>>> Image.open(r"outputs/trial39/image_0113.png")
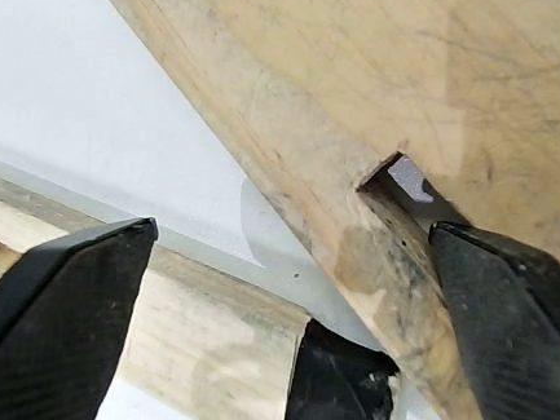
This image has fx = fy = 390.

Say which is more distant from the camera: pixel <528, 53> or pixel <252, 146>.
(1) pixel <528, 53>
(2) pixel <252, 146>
(2) pixel <252, 146>
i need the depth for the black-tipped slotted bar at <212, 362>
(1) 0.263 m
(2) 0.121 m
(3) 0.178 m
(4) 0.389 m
(2) 0.121 m
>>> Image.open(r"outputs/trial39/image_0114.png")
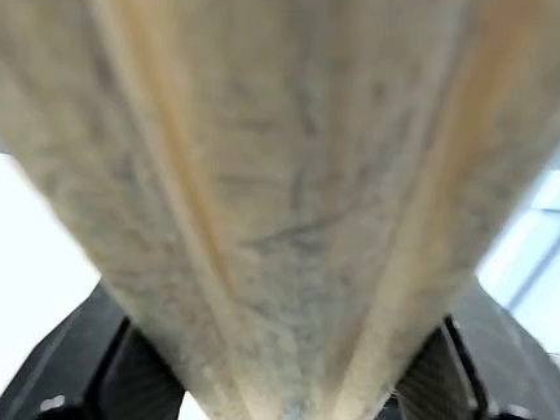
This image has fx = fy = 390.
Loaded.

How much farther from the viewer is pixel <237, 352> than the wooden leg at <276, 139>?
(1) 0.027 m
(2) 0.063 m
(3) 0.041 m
(1) 0.027 m
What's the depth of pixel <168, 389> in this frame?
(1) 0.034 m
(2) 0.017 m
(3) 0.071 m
(3) 0.071 m
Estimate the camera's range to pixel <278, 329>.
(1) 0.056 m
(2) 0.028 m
(1) 0.056 m
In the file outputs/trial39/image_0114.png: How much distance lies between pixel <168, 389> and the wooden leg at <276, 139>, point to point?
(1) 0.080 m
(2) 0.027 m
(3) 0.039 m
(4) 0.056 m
(4) 0.056 m
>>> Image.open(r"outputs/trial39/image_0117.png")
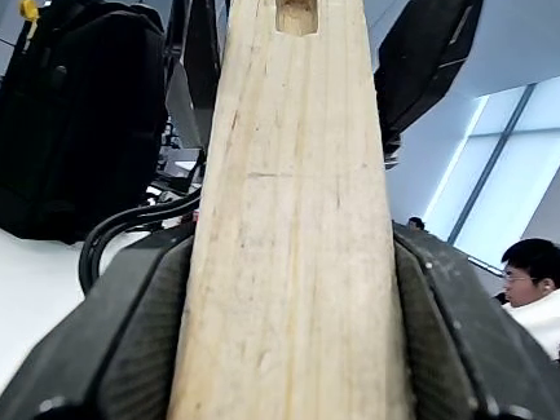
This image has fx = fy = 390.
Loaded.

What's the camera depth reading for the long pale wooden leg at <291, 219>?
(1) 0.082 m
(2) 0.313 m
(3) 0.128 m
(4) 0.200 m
(1) 0.082 m
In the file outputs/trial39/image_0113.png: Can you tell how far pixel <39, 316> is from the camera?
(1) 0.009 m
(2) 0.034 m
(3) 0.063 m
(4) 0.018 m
(3) 0.063 m
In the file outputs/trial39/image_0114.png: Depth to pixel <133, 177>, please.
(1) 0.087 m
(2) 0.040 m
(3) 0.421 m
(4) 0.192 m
(2) 0.040 m
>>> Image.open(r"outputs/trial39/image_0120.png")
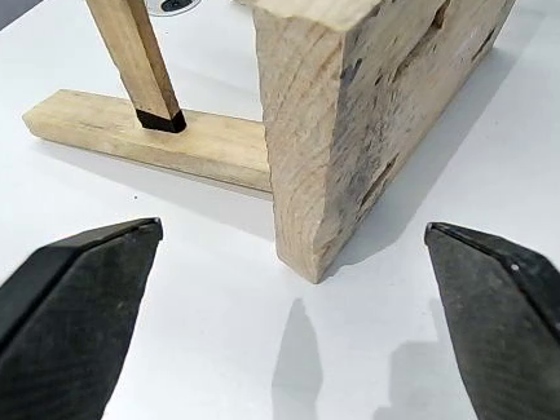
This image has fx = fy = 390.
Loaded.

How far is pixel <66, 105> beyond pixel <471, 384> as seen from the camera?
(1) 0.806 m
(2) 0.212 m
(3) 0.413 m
(2) 0.212 m
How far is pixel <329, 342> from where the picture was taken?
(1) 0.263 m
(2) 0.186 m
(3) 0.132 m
(2) 0.186 m
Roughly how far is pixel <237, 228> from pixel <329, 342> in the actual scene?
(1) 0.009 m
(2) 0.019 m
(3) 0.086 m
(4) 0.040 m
(3) 0.086 m
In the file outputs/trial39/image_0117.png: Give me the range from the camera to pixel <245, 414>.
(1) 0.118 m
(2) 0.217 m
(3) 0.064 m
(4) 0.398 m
(3) 0.064 m
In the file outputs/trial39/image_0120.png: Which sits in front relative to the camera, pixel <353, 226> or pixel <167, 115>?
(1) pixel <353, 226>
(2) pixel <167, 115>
(1) pixel <353, 226>
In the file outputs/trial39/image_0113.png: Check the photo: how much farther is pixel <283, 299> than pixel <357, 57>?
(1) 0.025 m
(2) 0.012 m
(1) 0.025 m
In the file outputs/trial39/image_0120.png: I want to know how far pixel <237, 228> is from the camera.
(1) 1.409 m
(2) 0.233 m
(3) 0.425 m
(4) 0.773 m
(2) 0.233 m
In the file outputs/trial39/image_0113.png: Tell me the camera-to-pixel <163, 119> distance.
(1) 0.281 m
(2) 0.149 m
(2) 0.149 m
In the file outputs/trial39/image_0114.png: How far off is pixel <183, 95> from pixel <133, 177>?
0.011 m.
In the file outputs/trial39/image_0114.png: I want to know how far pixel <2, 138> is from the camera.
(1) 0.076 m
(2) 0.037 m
(2) 0.037 m
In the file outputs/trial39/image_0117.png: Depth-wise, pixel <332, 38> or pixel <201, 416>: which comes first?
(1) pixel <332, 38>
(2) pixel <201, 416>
(2) pixel <201, 416>
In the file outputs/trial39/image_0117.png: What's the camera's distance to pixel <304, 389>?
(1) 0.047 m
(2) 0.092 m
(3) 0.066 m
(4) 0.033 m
(3) 0.066 m
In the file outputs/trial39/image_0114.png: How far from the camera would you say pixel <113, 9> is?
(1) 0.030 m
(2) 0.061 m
(1) 0.030 m
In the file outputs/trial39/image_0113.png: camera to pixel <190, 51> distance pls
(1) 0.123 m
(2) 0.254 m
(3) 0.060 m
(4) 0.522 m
(1) 0.123 m
